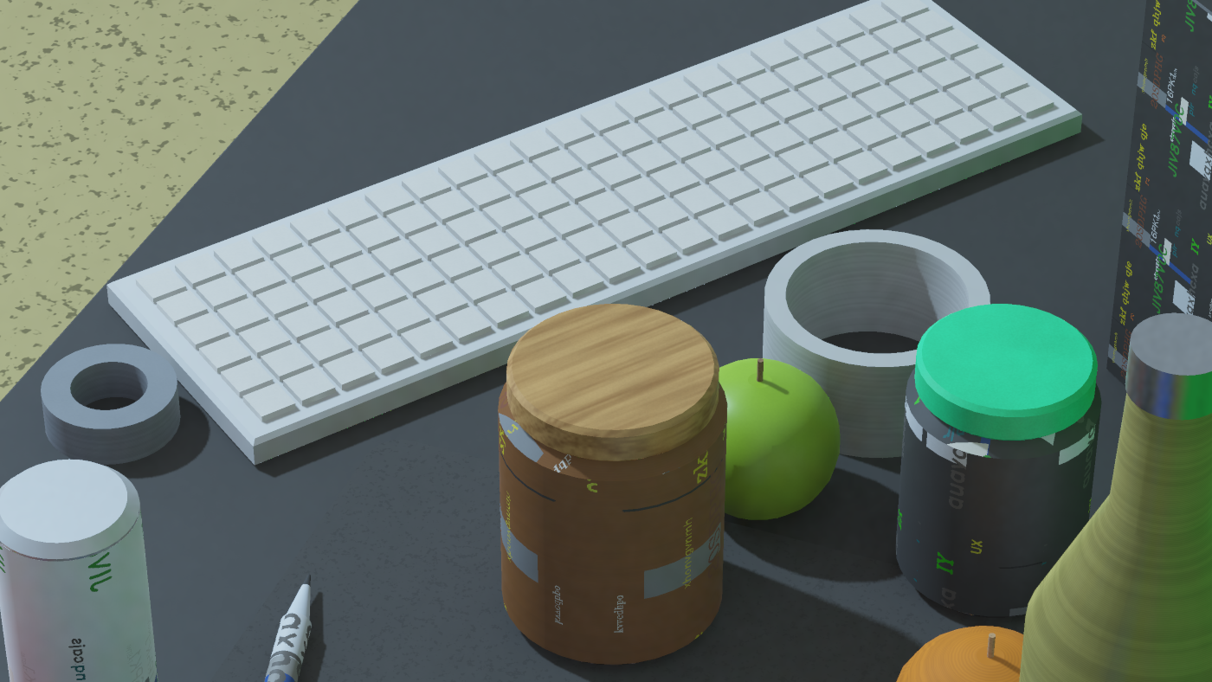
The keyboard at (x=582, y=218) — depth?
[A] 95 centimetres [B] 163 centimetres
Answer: [B] 163 centimetres
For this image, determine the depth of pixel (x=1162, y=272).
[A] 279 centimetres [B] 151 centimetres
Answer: [B] 151 centimetres
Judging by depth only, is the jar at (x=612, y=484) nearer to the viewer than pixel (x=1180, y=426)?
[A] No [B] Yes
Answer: [A] No
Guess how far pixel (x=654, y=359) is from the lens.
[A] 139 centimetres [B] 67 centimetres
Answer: [A] 139 centimetres
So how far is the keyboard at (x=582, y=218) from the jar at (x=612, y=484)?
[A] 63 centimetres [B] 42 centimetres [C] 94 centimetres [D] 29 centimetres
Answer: [D] 29 centimetres
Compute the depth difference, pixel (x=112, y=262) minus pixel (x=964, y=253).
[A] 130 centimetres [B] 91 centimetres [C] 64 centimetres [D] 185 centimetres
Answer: [A] 130 centimetres
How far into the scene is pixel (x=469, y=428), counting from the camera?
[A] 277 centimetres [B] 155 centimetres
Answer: [B] 155 centimetres
